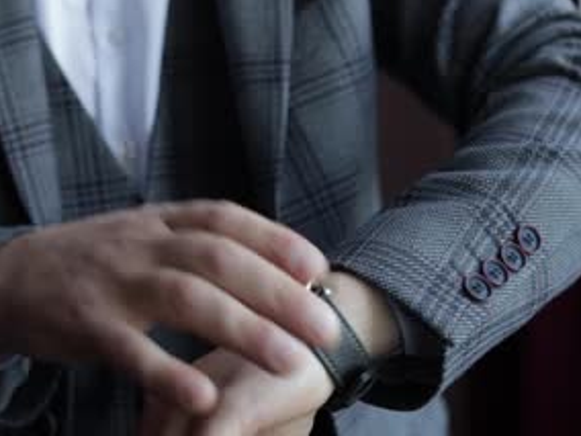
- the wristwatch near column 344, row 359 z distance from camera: 837 millimetres.
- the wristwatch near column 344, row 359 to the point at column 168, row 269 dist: 101 millimetres.
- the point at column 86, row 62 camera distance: 1070 millimetres.
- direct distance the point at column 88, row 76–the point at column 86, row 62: 9 millimetres.
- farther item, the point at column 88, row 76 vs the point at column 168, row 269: The point at column 88, row 76.
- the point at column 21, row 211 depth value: 1026 millimetres.
